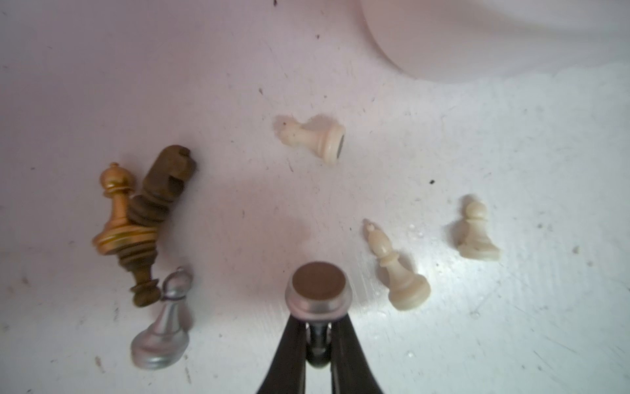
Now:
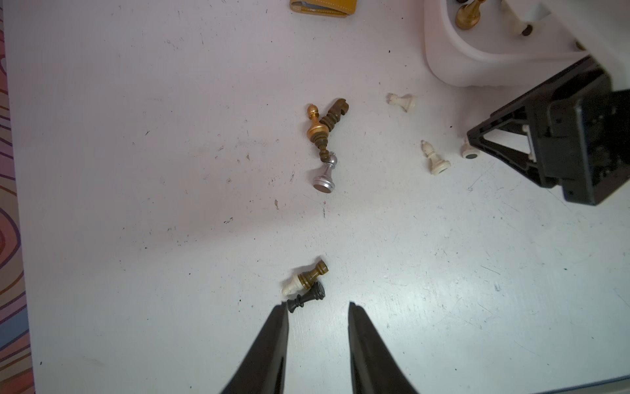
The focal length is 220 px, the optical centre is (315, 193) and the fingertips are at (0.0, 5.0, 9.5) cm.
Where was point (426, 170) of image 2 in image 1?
[380, 282]
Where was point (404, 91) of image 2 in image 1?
[317, 107]
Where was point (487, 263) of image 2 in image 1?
out of view
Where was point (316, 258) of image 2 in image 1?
out of view
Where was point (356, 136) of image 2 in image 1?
[226, 221]
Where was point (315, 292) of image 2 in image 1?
out of view
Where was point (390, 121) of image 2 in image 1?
[294, 182]
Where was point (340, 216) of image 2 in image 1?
[219, 379]
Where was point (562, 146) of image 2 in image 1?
out of view
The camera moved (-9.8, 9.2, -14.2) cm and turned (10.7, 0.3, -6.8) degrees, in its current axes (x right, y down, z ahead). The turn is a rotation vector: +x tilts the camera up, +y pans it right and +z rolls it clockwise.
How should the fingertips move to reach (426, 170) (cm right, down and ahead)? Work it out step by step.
In image 1: (380, 282)
Lens distortion: small
Without the rotation = (380, 282) rotated by (-10.7, -0.3, 6.8) degrees = (371, 342)
Shift in y = 342 - 170 = 172 px
Pixels from centre = 342 - 193 = 149 px
Depth = (focal length × move down - pixels from centre × move ahead) / shift = (220 × 9.2 - 149 × (-14.2)) / 172 = (2024 - (-2115.8)) / 172 = 4139.8 / 172 = 24.1 cm
Right of the camera = (x - centre x) × depth / focal length = (426 - 315) × 24.1 / 220 = 12.2 cm
Down from the camera = (y - centre y) × depth / focal length = (170 - 193) × 24.1 / 220 = -2.5 cm
Offset = (right, down, depth) - fingertips = (12.2, -2.5, 24.1) - (0.0, 5.0, 9.5) = (12.2, -7.5, 14.6) cm
Between the fingers? no
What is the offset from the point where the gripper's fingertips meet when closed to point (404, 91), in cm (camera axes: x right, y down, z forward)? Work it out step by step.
In image 1: (317, 107)
Lens distortion: small
Without the rotation = (317, 107) rotated by (-10.7, -0.3, 6.8) degrees = (323, 152)
Shift in x = 323 - 404 = -81 px
Pixels from centre = 323 - 315 = 8 px
Depth = (focal length × move right - pixels from centre × move ahead) / shift = (220 × (-9.8) - 8 × (-14.2)) / (-81) = (-2156 - (-113.6)) / (-81) = -2042.4 / (-81) = 25.2 cm
Right of the camera ≈ 10.2 cm
Down from the camera ≈ -11.0 cm
Offset = (right, down, depth) - fingertips = (10.2, -11.0, 25.2) - (0.0, 5.0, 9.5) = (10.2, -16.0, 15.7) cm
Between the fingers? no
